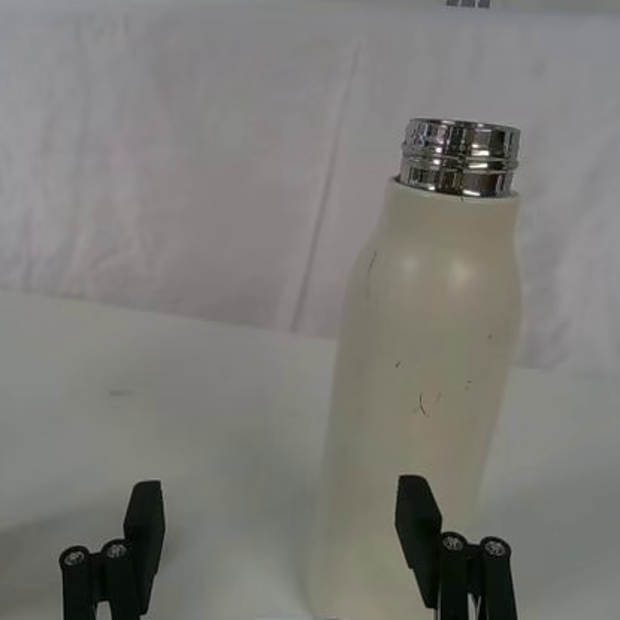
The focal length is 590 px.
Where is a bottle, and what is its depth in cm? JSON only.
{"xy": [434, 293], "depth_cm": 20.5}
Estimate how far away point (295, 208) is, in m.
0.601
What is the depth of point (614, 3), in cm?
68.4
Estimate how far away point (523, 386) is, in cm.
51.0
